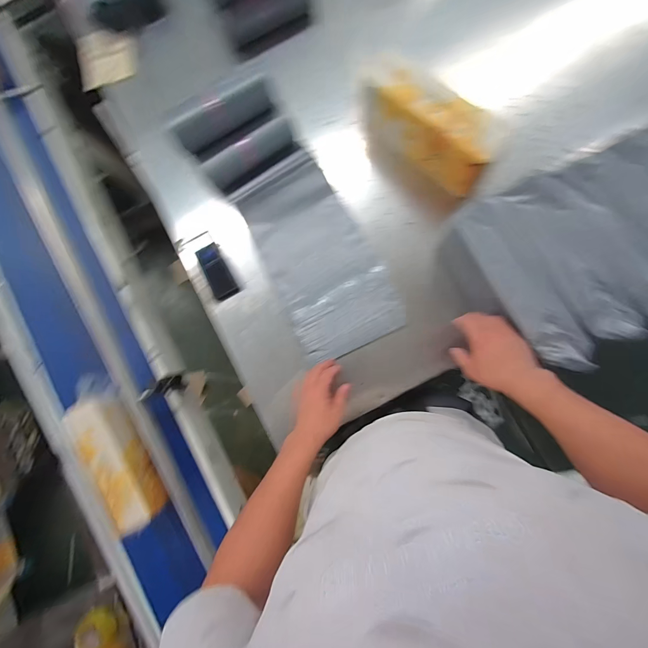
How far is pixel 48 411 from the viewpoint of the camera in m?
0.871

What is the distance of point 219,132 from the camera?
654mm

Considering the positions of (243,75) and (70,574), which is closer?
(243,75)

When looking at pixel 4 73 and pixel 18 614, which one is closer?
pixel 4 73

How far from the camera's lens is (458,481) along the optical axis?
0.272m

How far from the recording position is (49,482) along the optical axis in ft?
4.445

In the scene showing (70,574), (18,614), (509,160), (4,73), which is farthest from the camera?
(70,574)

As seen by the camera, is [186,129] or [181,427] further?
[181,427]

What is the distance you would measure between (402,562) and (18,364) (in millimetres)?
1135

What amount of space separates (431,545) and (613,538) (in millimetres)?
113

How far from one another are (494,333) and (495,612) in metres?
0.408

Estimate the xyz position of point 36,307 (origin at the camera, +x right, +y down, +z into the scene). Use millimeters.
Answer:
(-875, -50, 928)

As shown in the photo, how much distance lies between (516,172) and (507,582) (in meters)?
0.846

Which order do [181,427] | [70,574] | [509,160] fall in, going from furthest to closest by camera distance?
[70,574], [181,427], [509,160]

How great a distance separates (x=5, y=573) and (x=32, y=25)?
6.592 feet

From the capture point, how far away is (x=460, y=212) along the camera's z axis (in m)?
0.573

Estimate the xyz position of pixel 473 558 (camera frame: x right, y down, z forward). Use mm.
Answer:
(100, 156, 204)

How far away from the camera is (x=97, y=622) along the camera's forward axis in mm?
1199

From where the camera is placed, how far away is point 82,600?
1.233m

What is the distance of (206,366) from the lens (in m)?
1.543

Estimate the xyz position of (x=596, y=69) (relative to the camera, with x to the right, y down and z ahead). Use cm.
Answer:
(68.2, -63.6, 76.4)

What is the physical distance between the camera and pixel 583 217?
1.674 ft

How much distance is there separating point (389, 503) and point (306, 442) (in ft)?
0.832
